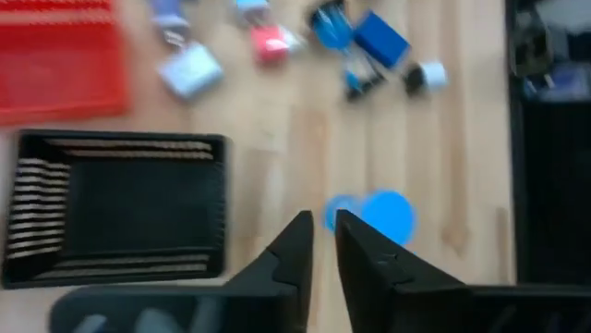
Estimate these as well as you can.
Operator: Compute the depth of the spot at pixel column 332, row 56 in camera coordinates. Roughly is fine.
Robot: Roughly 33 cm.
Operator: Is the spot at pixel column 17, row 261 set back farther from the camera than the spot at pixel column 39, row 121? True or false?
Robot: False
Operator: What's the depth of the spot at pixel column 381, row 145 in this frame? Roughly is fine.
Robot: I'd say 33 cm.
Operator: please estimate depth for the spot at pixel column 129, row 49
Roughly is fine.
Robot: Depth: 29 cm.
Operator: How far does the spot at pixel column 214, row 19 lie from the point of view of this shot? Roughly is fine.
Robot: I'd estimate 31 cm.
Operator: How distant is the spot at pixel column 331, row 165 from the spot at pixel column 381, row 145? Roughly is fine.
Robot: ~6 cm
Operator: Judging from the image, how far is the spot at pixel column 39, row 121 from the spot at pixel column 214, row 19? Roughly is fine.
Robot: approx 19 cm
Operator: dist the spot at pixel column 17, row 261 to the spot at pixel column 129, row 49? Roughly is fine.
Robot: Just about 20 cm.
